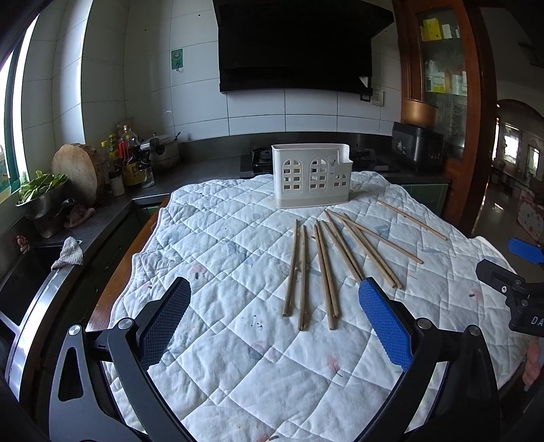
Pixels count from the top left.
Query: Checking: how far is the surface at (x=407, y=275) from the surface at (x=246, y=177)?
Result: 64.7 cm
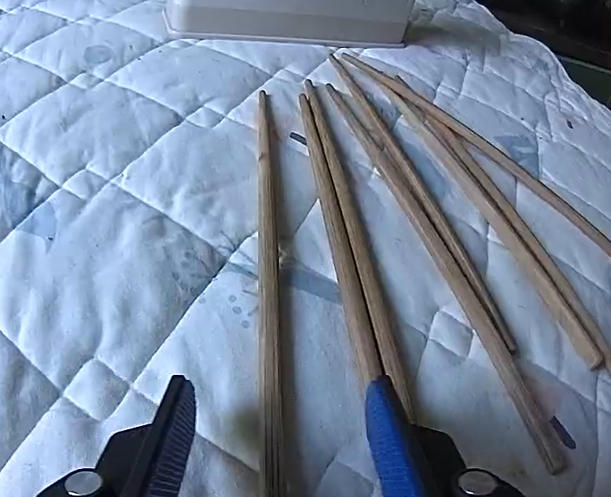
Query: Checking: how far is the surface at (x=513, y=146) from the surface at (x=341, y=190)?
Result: 15.6 cm
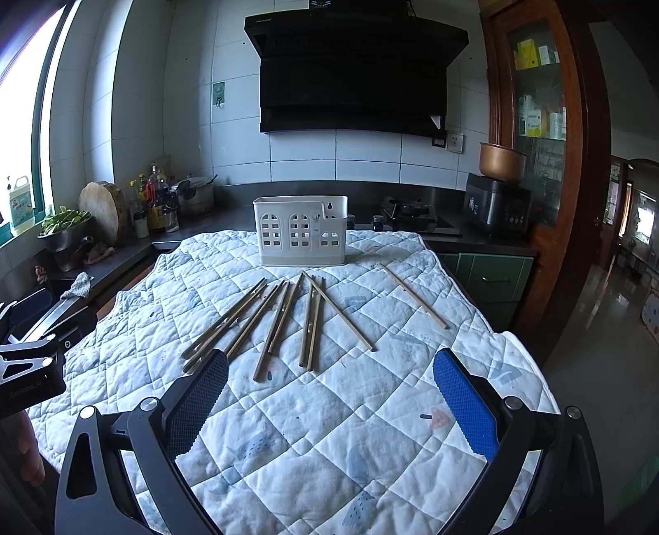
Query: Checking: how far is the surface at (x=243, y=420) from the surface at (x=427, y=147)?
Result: 133.9 cm
